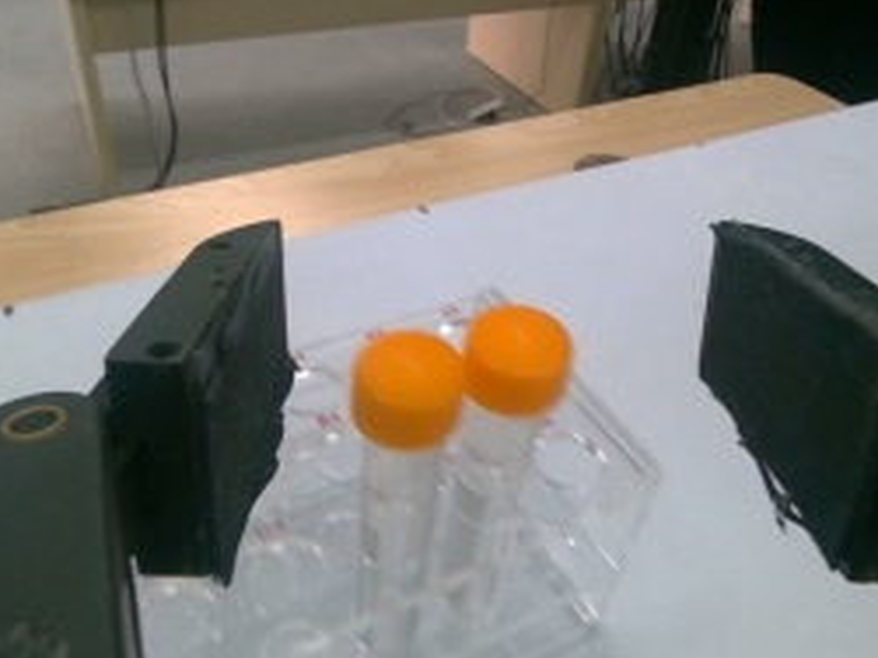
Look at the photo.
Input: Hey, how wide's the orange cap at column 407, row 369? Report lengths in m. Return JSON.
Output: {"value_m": 0.019}
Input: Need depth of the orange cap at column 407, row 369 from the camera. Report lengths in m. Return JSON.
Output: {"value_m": 0.136}
